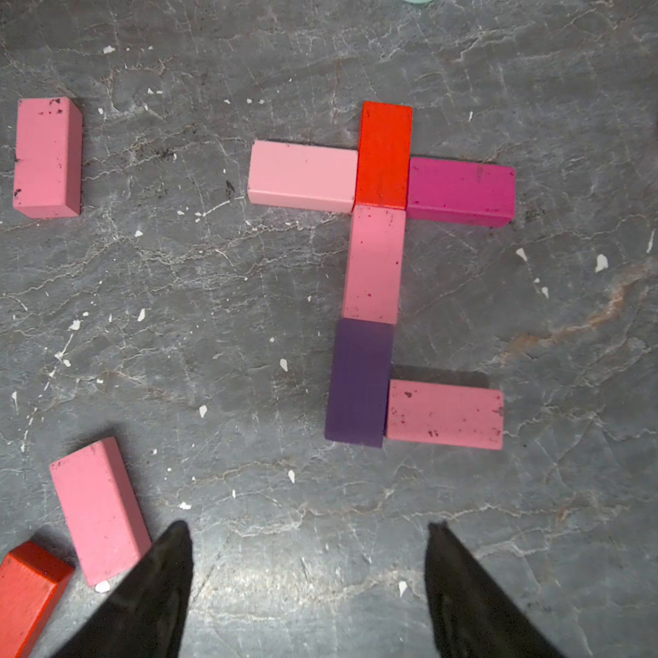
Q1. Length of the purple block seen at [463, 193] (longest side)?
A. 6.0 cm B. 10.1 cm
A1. A.

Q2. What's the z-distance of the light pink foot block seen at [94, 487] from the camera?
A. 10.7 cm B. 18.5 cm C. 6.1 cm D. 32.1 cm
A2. B.

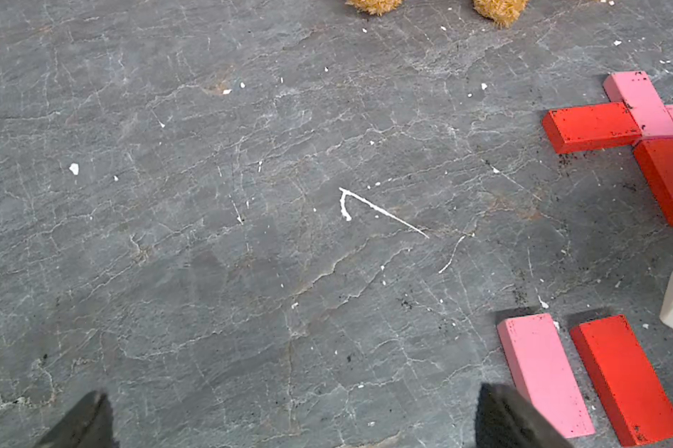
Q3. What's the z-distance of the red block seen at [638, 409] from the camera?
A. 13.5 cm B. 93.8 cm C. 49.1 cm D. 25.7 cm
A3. D.

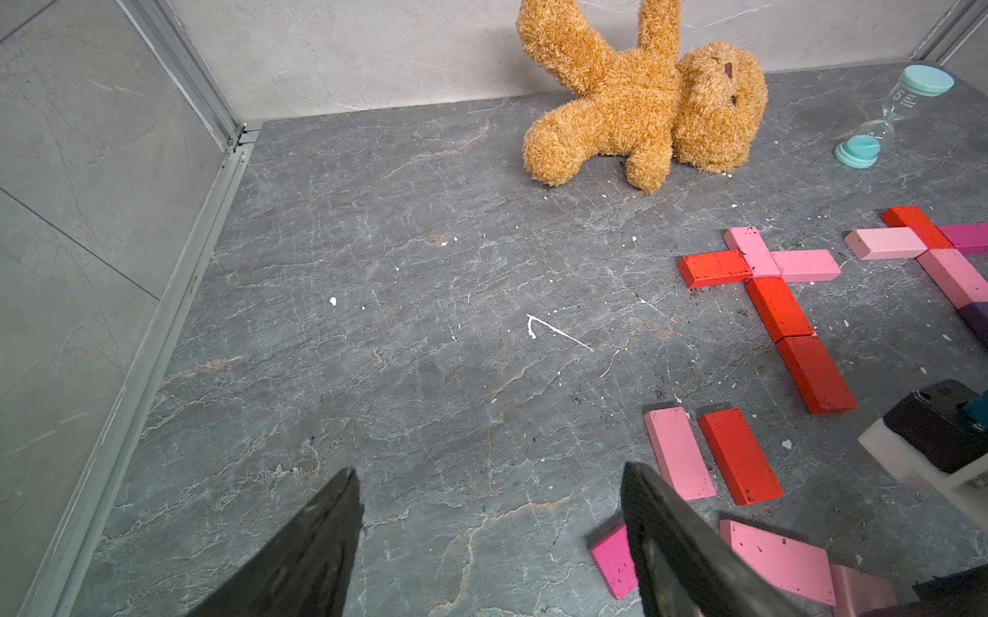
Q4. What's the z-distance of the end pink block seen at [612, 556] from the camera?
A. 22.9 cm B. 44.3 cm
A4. A.

